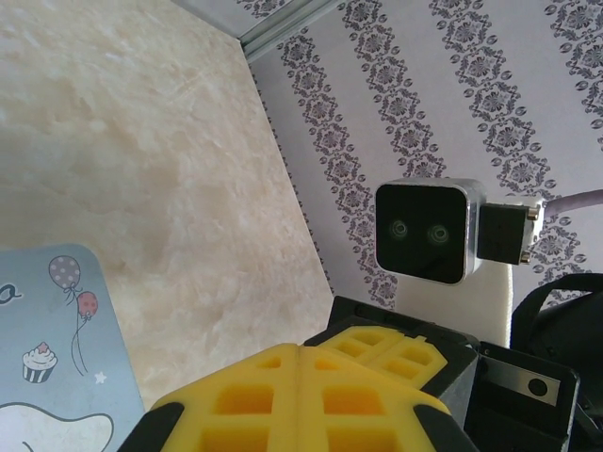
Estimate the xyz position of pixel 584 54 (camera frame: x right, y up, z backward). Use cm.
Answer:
(41.1, 24.9, -52.1)

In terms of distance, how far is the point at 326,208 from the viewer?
711mm

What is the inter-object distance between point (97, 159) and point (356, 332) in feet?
0.913

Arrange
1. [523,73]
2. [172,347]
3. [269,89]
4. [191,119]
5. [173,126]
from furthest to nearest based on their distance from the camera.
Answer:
[269,89] > [523,73] > [191,119] > [173,126] > [172,347]

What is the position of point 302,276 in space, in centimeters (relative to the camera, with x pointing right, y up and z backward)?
(1.2, -7.2, -56.7)

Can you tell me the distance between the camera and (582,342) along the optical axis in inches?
6.93

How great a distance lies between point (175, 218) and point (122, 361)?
199 millimetres

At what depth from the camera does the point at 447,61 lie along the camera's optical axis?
598 mm

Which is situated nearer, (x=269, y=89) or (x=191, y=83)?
(x=191, y=83)

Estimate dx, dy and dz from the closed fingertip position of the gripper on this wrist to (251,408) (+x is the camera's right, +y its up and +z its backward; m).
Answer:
(-0.010, -0.001, 0.021)

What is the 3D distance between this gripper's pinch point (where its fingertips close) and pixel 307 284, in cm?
48.3

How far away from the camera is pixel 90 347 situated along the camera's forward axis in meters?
0.183

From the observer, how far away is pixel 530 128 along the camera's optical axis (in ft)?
1.833

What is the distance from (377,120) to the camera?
0.655 m

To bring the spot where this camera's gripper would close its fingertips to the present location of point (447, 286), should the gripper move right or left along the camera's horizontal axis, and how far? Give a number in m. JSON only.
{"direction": "right", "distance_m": 0.066}

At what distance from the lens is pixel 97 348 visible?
0.186 meters

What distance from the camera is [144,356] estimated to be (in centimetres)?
29.2

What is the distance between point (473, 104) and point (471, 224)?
0.532 m

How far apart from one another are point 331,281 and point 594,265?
0.416 m

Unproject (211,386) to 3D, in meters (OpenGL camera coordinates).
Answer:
(-0.016, -0.030, -0.070)

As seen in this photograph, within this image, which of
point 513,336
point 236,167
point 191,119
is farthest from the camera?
point 236,167

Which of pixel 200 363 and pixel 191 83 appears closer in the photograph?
pixel 200 363

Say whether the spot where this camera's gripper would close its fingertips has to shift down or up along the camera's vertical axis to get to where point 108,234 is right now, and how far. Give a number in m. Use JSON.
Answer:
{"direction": "up", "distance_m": 0.030}

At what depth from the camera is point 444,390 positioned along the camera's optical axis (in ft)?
0.349

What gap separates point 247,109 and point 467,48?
36.4 cm

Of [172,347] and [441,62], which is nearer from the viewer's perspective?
[172,347]

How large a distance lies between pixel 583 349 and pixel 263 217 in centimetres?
40.2
